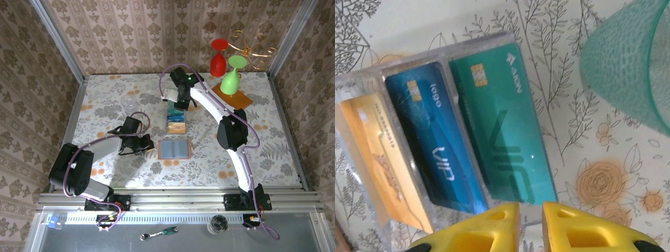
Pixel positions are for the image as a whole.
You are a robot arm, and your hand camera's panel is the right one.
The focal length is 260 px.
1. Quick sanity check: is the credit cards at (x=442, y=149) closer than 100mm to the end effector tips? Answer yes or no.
yes
